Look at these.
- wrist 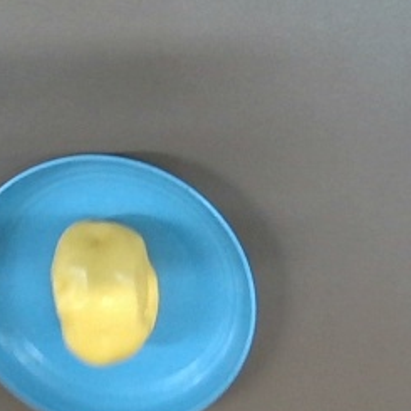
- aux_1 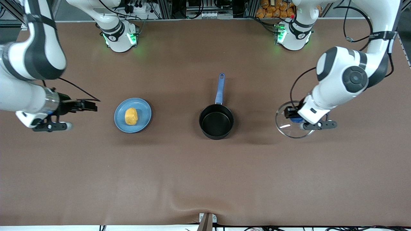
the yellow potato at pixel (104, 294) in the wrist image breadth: 6.6 centimetres.
